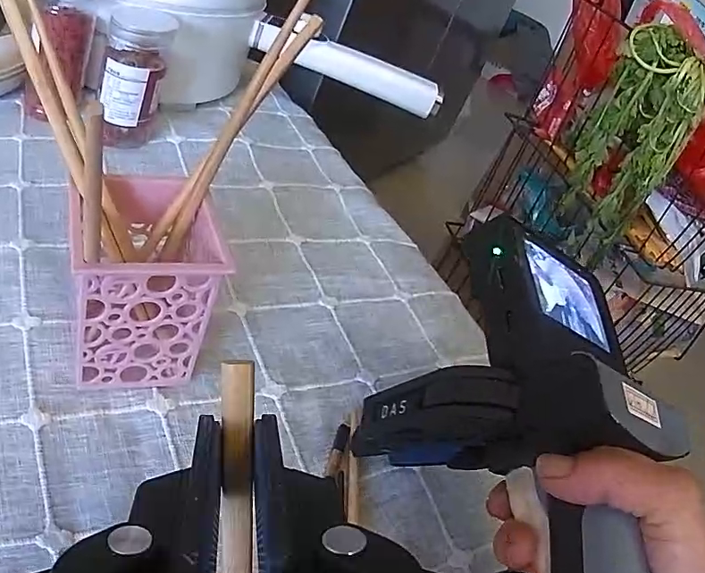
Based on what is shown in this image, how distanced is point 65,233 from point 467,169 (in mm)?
1386

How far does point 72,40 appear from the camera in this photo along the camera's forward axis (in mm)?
408

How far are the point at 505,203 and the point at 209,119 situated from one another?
16.00 inches

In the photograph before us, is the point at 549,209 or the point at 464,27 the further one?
the point at 464,27

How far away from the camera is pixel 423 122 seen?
124.9 cm

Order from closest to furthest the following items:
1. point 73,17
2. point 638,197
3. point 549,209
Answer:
point 73,17, point 638,197, point 549,209

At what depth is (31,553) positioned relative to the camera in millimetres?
207

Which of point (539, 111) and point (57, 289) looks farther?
point (539, 111)

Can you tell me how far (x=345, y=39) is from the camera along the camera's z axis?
70.3 centimetres

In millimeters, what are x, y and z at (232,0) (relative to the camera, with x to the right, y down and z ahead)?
(-104, -278, 473)

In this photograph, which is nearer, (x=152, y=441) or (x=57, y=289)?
(x=152, y=441)

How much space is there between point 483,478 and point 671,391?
1.211 meters

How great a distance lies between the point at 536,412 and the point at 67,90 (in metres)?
0.251

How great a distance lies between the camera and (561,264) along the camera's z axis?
0.256 m

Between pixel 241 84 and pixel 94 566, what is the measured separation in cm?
64.6

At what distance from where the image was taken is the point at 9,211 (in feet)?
1.153

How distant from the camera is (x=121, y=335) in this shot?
266mm

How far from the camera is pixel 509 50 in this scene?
2520 mm

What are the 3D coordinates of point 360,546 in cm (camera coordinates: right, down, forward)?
(0.3, 3.9, 7.8)

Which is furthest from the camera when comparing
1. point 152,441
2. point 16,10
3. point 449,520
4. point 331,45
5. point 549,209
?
point 549,209

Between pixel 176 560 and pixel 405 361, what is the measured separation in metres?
0.345

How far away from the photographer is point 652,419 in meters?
0.181

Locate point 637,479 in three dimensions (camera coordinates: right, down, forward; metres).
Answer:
(0.104, 0.065, 0.168)
